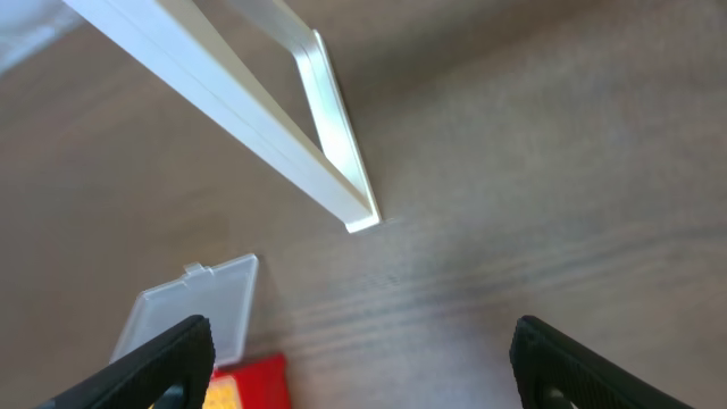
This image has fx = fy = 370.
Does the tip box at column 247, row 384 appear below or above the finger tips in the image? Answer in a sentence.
The tip box at column 247, row 384 appears below the finger tips in the image.
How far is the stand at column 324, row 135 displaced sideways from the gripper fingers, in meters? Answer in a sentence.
Measured left/right from the fingertips, the stand at column 324, row 135 sits 0.032 meters left.
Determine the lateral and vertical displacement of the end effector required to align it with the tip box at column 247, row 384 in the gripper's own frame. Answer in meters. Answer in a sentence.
The sideways and vertical offset from the gripper's axis to the tip box at column 247, row 384 is 0.076 meters left and 0.144 meters down.
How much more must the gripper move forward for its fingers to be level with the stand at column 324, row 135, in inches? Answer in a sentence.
Along where the gripper points, the separation between its tips and the stand at column 324, row 135 is 8.2 inches.
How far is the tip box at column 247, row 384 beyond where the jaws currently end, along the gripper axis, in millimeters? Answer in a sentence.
Moving straight along its axis, the tool tip reaches the level of the tip box at column 247, row 384 after 84 millimeters.
